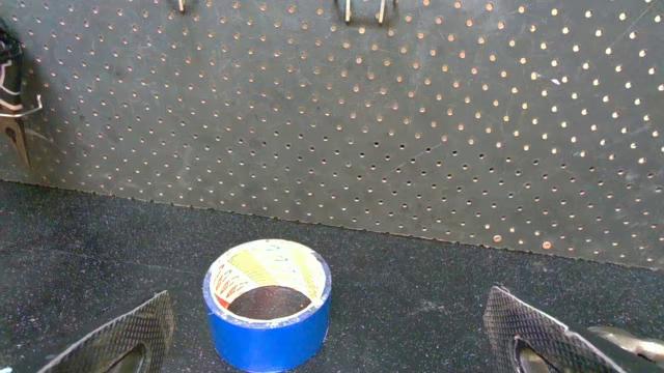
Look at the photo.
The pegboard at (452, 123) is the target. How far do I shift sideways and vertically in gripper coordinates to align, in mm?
right by 112, down by 24
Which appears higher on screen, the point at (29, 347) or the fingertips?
the fingertips
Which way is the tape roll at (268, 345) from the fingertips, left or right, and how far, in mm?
left by 41
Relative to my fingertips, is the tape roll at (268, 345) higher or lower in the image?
lower
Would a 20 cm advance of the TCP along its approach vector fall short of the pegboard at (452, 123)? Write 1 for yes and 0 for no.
1
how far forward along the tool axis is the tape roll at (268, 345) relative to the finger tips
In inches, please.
3
